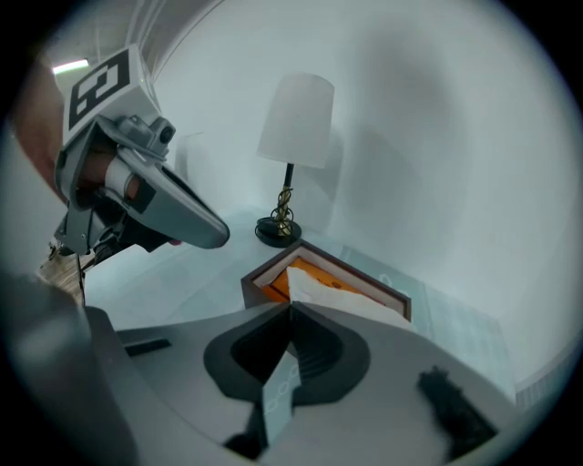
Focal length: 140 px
Identify whichever of the surface at <407, 139> and the surface at <414, 234> lies farther from the camera.
(A) the surface at <414, 234> (B) the surface at <407, 139>
(A)
Give me the range from the camera to the surface at <363, 149>.
(A) 24.8in (B) 11.5in
(B)
Tell me the distance from the camera to the surface at <228, 311>.
(A) 18.1in (B) 11.9in (C) 5.1in (D) 7.8in
(D)
What's the z-distance of the surface at <204, 299> from the camera?
(A) 8.0in (B) 22.9in (C) 13.6in
(A)
Determine the distance from the surface at <414, 234> to the surface at <204, 299>.
(A) 9.3in (B) 4.5in (C) 19.5in
(C)
Taking depth into account, what's the distance between the surface at <228, 311> and the surface at <363, 149>?
(A) 37.8in (B) 17.8in (C) 8.4in
(B)
How far are the surface at <407, 139> and the surface at <251, 116> from each other?
(A) 19.6in (B) 10.2in
(A)
Which has the larger depth value, the surface at <251, 116> or the surface at <258, 298>?
(A) the surface at <258, 298> (B) the surface at <251, 116>
(B)
